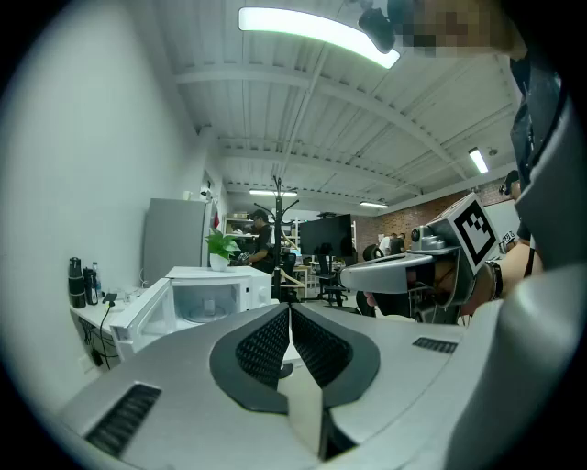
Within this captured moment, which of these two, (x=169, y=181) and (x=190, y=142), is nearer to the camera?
(x=169, y=181)

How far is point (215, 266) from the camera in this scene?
58.9 centimetres

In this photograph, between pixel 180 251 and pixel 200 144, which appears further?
pixel 200 144

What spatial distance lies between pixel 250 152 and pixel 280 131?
2.203 feet

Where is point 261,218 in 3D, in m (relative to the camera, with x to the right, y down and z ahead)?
(-0.371, -0.199, 1.649)

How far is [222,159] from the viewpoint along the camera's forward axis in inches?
87.18

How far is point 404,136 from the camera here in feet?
5.122

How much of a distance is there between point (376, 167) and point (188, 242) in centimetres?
353.9

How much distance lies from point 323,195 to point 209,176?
3200 millimetres

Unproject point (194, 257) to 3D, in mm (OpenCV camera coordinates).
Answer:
(-737, 175, 915)

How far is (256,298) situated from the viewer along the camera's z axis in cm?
57.1

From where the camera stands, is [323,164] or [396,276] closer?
[396,276]

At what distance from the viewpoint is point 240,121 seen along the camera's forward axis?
159.6 centimetres

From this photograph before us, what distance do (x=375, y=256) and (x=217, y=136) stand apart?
2680 mm

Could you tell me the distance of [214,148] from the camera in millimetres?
1731

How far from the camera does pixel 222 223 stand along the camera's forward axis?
3.266 m

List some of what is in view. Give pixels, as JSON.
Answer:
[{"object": "microwave", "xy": [206, 298]}]

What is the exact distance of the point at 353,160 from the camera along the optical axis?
97.94 inches
